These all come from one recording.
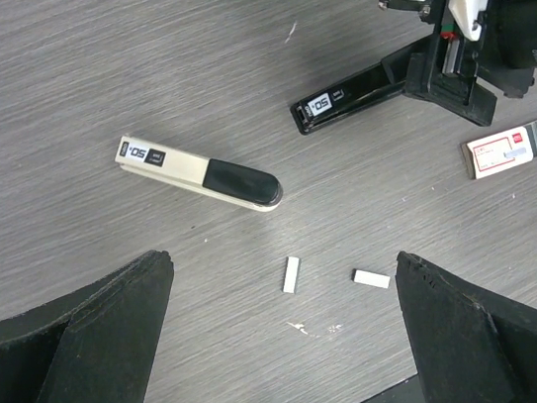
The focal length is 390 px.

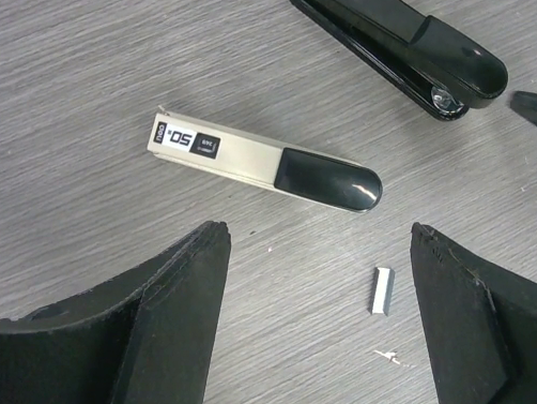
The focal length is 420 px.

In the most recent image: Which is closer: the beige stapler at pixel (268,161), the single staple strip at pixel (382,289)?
That would be the beige stapler.
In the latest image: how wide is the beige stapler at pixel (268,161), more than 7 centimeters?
No
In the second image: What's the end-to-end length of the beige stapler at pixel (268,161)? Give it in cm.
It comes to about 14.3 centimeters.
